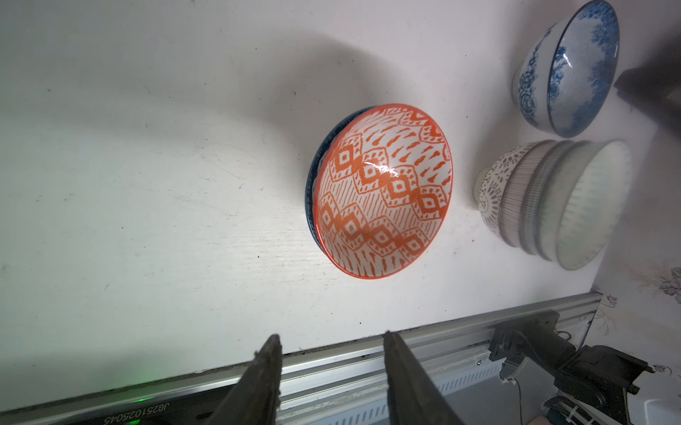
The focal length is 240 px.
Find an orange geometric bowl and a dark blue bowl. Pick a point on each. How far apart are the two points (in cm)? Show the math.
Orange geometric bowl: pixel (383, 191), depth ≈ 22.3 cm
Dark blue bowl: pixel (312, 176), depth ≈ 15.4 cm
Gap in the image plane ≈ 6.0 cm
Depth gap = 22.3 - 15.4 = 6.9 cm
Distance = sqrt(gap in the image plane^2 + depth gap^2) = sqrt(6.0^2 + 6.9^2) = 9.1 cm
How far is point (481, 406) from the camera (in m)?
0.485
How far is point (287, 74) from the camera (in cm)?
18.7
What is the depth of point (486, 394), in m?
0.477
